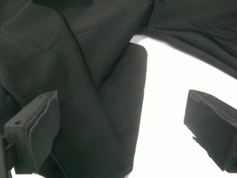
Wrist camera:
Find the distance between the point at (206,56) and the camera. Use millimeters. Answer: Depth: 185 millimeters.
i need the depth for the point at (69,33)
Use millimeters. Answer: Approximately 163 millimeters.
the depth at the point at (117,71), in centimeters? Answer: It's 16.4 centimeters away.
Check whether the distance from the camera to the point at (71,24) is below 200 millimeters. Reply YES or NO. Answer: YES.
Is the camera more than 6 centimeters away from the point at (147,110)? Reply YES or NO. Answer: YES.
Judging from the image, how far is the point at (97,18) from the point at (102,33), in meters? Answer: They're about 0.020 meters apart.
